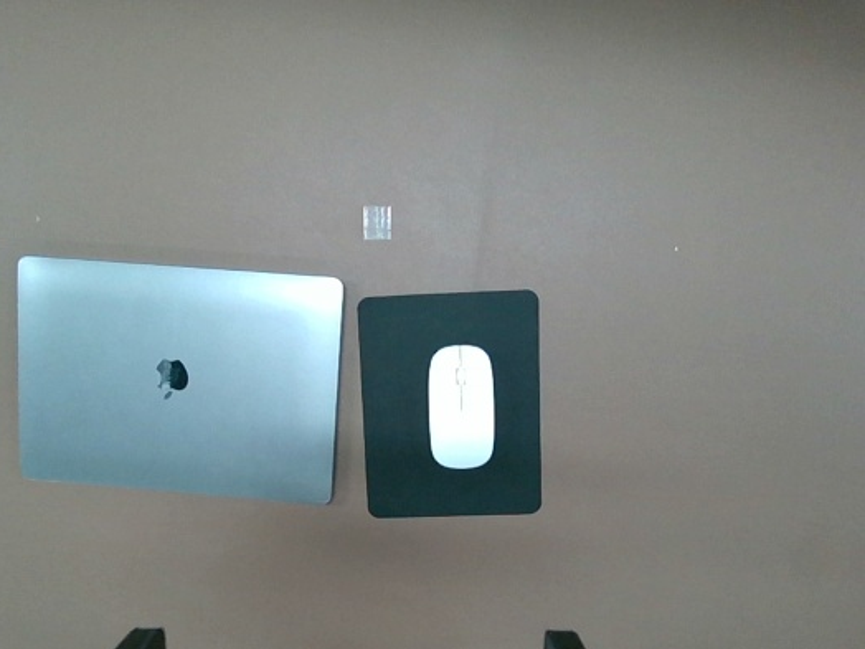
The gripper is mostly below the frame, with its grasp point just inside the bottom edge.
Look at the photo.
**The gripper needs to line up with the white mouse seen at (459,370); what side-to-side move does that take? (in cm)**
6.7 to the right

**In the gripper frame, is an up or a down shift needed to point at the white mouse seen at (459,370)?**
up

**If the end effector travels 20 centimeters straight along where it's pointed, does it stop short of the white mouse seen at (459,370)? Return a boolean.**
true

